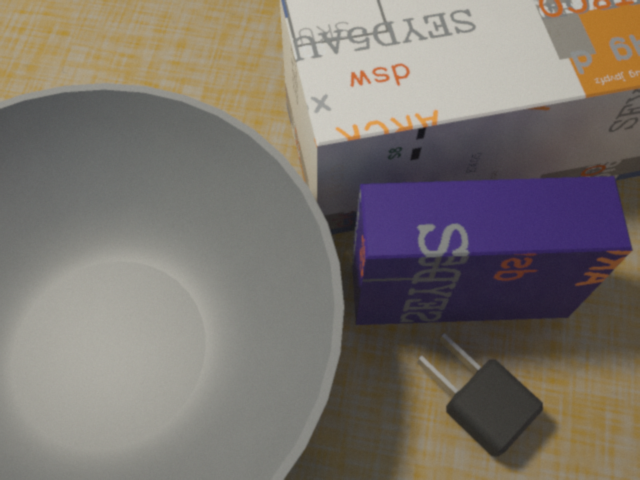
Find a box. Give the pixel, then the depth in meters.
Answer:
(484, 248), 0.228 meters

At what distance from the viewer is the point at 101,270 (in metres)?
0.29

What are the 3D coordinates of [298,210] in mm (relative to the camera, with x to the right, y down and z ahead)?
(-8, -11, 256)

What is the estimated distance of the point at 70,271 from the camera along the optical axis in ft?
0.96

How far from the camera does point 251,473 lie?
0.750ft

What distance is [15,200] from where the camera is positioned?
28.5 cm

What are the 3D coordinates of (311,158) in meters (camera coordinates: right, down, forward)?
(-0.003, -0.030, 0.264)

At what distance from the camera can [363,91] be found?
0.811 ft

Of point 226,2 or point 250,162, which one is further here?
point 226,2

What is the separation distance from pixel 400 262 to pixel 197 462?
0.10 meters

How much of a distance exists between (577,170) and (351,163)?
10.5cm

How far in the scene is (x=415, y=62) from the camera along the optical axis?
9.94 inches

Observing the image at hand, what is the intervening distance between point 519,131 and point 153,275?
0.15 meters

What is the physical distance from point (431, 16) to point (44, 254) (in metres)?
0.18

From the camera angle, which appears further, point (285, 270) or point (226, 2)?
point (226, 2)

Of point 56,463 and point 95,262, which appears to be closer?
point 56,463

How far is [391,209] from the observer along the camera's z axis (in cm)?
23.4

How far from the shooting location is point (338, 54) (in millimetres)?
254
